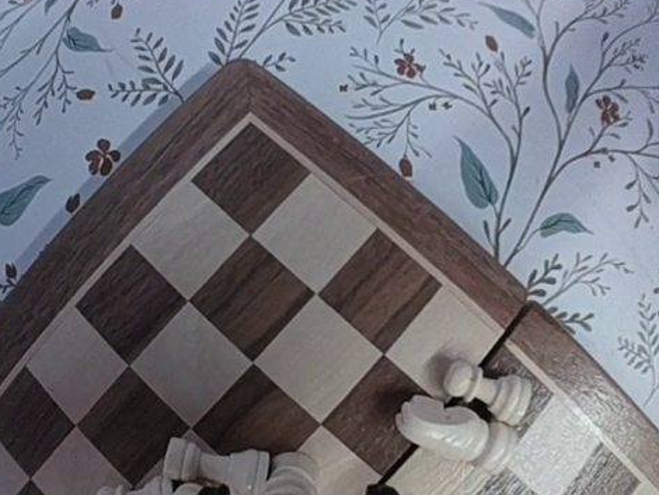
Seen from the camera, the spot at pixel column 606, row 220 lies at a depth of 19.5 cm.
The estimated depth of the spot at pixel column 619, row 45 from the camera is 21.9 cm.
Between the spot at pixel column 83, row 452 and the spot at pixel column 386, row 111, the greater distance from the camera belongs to the spot at pixel column 386, row 111.
